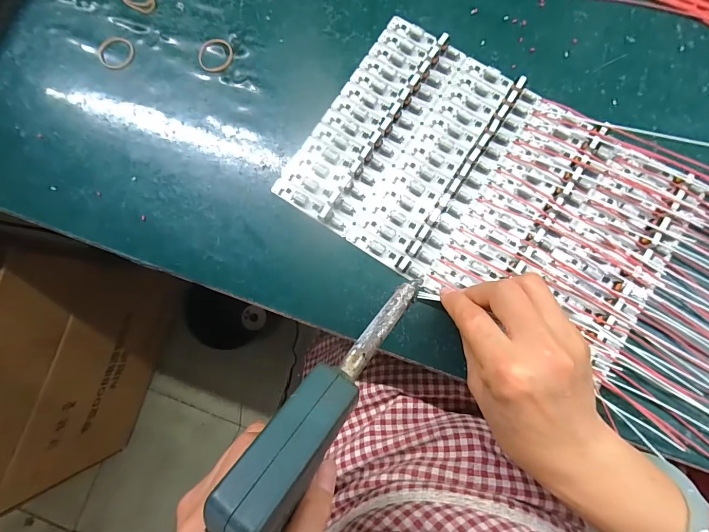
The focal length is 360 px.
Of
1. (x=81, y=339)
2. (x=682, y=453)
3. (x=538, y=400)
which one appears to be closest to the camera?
(x=538, y=400)

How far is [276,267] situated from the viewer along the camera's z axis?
0.294 meters

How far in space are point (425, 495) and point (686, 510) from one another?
166 millimetres

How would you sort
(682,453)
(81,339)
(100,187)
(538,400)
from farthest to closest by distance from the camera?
(81,339) > (100,187) > (682,453) > (538,400)

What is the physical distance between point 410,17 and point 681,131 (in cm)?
24.9

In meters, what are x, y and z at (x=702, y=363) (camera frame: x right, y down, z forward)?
(0.263, 0.074, 0.273)

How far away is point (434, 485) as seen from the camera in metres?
0.300

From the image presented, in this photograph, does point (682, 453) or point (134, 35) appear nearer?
point (682, 453)

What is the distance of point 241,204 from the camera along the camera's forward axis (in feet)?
0.991

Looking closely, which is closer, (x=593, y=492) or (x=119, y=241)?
(x=593, y=492)

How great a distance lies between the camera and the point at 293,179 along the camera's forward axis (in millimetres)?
303

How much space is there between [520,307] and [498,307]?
0.013 meters

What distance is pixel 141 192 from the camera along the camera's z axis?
12.05 inches

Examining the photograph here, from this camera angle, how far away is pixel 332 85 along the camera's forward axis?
31.5cm

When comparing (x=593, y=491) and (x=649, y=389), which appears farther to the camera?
(x=649, y=389)

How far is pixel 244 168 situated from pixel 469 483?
321mm

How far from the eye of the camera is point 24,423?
0.611 m

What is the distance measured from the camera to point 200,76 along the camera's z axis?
0.319 meters

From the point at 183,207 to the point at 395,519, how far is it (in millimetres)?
303

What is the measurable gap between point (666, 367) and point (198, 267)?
14.78 inches

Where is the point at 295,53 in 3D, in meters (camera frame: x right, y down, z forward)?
(-0.052, -0.189, 0.321)

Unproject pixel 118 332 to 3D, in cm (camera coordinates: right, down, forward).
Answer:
(-53.5, 15.1, 81.7)

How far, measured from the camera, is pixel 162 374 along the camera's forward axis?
0.961 metres
